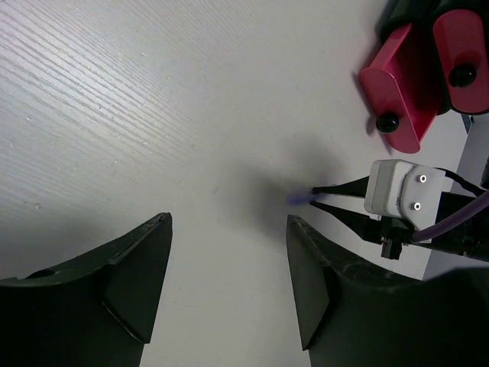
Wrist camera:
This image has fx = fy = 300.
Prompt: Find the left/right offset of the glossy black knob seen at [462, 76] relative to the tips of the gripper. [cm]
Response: 29.8 to the right

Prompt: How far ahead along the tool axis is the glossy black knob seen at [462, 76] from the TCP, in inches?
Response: 11.0

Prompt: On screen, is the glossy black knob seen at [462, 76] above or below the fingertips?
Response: above

